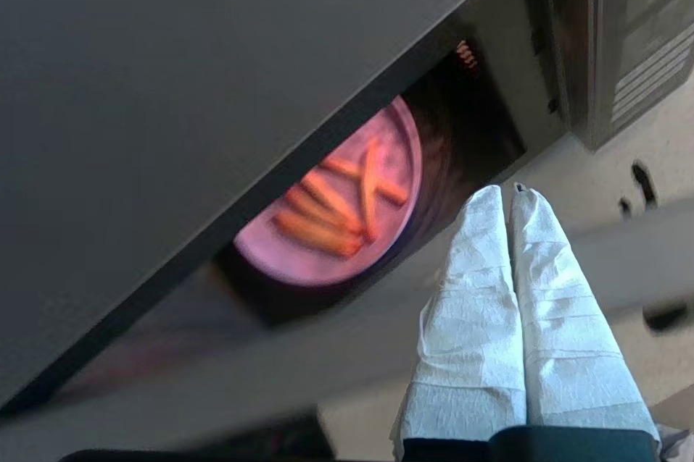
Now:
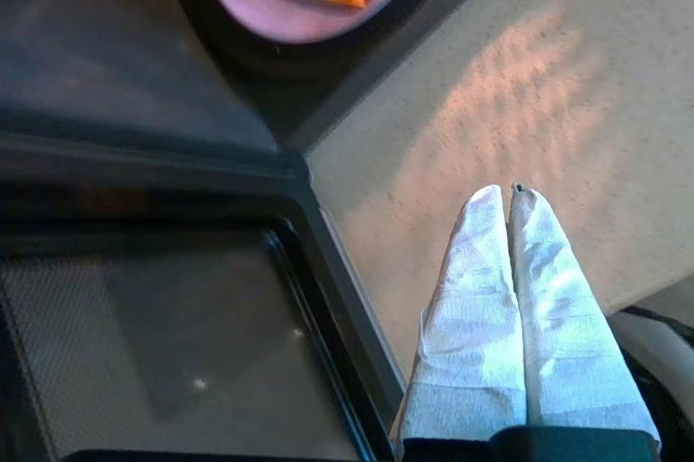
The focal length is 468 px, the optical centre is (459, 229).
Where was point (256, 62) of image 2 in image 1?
[263, 287]
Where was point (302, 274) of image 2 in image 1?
[290, 447]
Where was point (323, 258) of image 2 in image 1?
[309, 433]
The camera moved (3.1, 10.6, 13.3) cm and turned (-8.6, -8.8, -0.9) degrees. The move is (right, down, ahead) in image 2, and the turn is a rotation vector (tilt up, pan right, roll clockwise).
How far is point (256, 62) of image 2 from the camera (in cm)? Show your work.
Match in image 1: (263, 287)
Lens distortion: small
With the camera's turn undone = (263, 287) rotated by (8.6, 8.8, 0.9) degrees = (344, 213)
Shift in y = 213 - 62 = 151 px
Pixels from centre = 213 - 229 = -16 px
Depth = (focal length × move down - pixels from centre × move ahead) / shift = (468 × 10.6 - (-16) × 13.3) / 151 = (4960.8 - (-212.8)) / 151 = 5173.6 / 151 = 34.3 cm
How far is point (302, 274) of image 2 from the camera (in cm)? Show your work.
Match in image 1: (290, 447)
Lens distortion: small
With the camera's turn undone = (290, 447) rotated by (8.6, 8.8, 0.9) degrees = (372, 358)
Shift in y = 358 - 274 = 84 px
Pixels from centre = 358 - 229 = 129 px
Depth = (focal length × move down - pixels from centre × move ahead) / shift = (468 × 10.6 - 129 × 13.3) / 84 = (4960.8 - 1715.7) / 84 = 3245.1 / 84 = 38.6 cm
